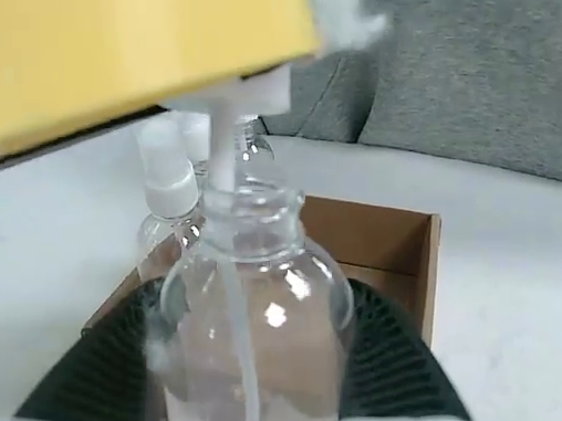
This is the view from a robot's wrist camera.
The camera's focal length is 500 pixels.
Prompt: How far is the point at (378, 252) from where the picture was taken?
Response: 36.0 centimeters

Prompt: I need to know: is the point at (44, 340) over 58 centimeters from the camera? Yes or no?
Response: no

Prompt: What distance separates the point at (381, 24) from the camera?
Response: 44.4 centimeters

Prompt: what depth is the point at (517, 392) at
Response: 27.7 centimeters

